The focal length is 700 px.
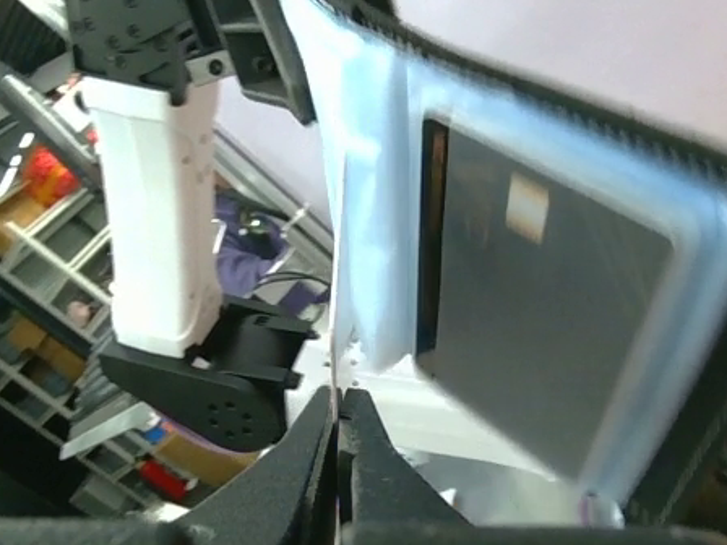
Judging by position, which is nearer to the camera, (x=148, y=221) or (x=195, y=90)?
(x=195, y=90)

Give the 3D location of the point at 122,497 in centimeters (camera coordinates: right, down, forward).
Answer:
(-152.9, 142.7, 436.6)

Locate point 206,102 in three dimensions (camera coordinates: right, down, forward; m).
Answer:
(-0.085, -0.092, 0.385)

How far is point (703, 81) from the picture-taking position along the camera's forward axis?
0.602 m

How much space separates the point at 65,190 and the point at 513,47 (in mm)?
4337

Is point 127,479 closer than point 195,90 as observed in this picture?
No

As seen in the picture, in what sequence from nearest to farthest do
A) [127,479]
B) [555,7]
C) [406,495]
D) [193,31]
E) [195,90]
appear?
[406,495] → [193,31] → [195,90] → [555,7] → [127,479]

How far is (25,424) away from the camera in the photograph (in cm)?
430.9

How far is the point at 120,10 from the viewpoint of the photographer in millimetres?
327

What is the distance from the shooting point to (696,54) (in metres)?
0.592

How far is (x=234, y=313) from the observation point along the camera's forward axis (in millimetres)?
491

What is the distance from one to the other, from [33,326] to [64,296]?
1.183ft

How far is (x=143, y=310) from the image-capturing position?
1.439 feet

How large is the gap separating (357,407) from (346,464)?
29 mm

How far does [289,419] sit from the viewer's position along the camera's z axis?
0.454 m

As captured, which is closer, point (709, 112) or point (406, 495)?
point (406, 495)

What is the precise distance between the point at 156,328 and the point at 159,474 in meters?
4.298

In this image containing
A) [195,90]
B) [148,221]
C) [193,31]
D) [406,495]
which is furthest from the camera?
[148,221]

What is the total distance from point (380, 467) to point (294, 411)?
364 mm

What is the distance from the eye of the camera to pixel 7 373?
439.4cm

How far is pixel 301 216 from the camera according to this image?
2.501 feet

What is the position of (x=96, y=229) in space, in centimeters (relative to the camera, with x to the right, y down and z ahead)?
(-172.4, -27.5, 455.6)

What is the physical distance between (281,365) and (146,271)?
107 millimetres
